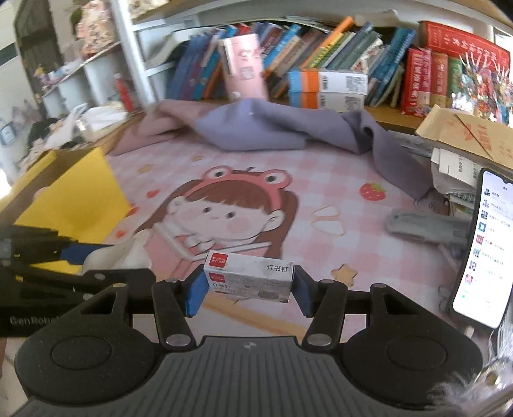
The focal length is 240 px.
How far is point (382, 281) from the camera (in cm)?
19.9
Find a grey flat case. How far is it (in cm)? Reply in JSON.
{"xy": [426, 225], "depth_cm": 21.1}
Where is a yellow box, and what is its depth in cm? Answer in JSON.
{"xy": [71, 196], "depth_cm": 24.8}
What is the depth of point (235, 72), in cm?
40.8
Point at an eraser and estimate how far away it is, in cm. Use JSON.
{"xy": [119, 253], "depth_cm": 15.5}
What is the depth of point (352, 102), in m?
0.375
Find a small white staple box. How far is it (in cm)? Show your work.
Pixel: (250, 277)
Edges: (204, 271), (292, 284)
Size in pixels = √((292 - 204)² + (284 - 271)²) = 89 px
True size ≈ 4.9 cm
Depth = focal length × true size / size in pixels = 240 × 4.9 / 89 = 13.2 cm
